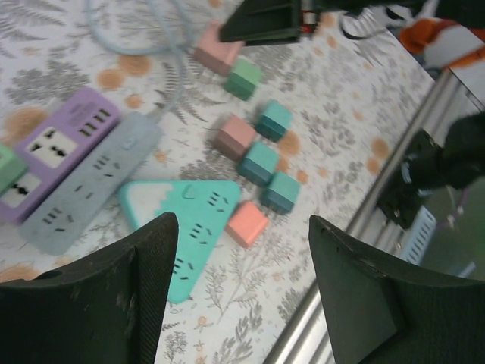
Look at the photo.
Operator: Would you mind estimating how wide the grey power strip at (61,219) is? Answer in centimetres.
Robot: 4.4
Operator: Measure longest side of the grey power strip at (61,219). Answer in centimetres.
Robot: 17.4
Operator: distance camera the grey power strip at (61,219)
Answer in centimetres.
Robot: 28.9
